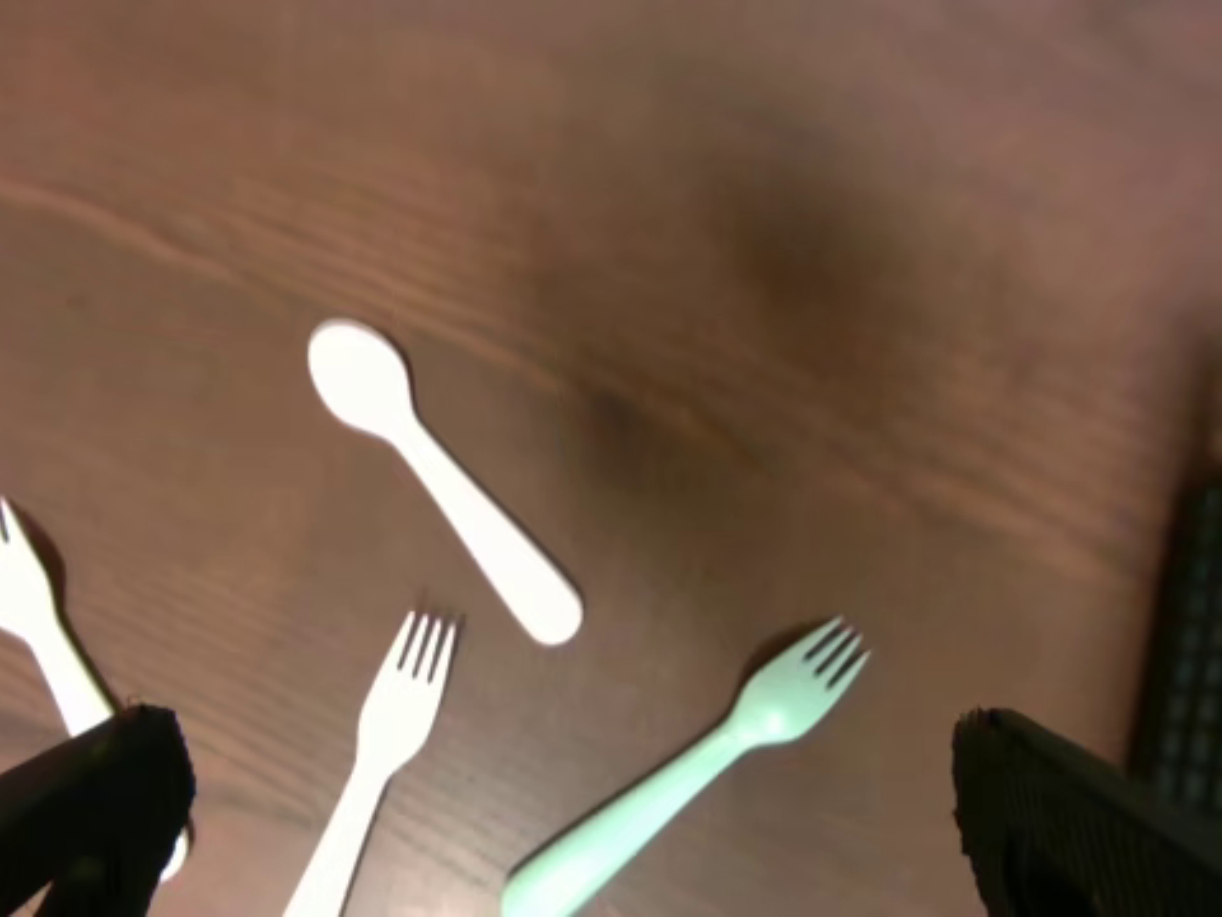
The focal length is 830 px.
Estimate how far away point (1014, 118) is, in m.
0.35
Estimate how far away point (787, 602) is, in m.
0.31
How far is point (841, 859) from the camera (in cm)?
28.7
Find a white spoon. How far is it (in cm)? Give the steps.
Pixel: (441, 480)
Edges: (316, 327), (579, 624)
Span in the image = √((579 − 316)² + (624 − 327)²) = 397 px
Actual span ≈ 16.1 cm
Distance from the camera = focal length × actual span ÷ span in the image = 830 × 16.1 ÷ 397 = 33.7 cm
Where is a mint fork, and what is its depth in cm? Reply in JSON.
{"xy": [696, 770], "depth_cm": 29.2}
